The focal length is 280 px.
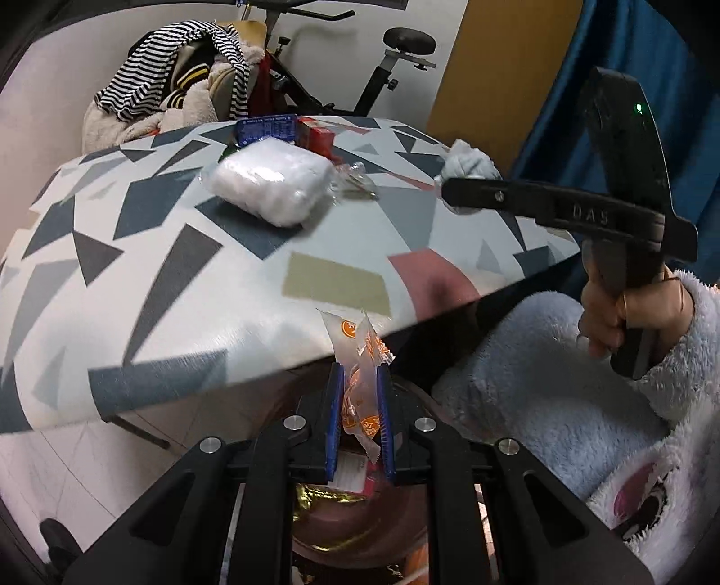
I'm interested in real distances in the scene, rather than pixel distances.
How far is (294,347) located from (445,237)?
0.213m

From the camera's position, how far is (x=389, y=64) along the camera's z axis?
0.776m

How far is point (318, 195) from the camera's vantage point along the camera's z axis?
0.855 ft

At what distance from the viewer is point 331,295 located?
0.715 ft

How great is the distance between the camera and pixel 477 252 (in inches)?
11.86

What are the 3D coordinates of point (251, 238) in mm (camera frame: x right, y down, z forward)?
(-100, -57, 241)

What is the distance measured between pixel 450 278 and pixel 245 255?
0.636ft

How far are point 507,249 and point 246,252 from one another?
312 mm

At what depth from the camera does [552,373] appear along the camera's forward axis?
24.3 centimetres

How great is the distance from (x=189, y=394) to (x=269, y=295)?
96 mm

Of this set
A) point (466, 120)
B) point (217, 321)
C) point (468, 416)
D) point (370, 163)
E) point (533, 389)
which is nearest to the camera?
point (217, 321)

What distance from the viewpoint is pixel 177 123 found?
514 mm

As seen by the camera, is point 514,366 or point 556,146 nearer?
point 514,366

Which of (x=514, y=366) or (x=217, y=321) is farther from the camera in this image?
(x=514, y=366)

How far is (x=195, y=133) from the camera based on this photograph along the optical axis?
0.414 metres

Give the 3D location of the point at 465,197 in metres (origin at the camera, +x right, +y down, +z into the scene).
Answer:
(0.066, -0.062, 0.153)

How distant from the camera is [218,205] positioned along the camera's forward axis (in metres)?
0.266

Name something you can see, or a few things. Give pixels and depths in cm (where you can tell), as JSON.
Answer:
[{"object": "brown trash bin", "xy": [356, 531]}, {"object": "white packet", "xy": [270, 185], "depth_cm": 22.3}, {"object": "patterned table", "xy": [180, 252], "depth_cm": 21.3}]
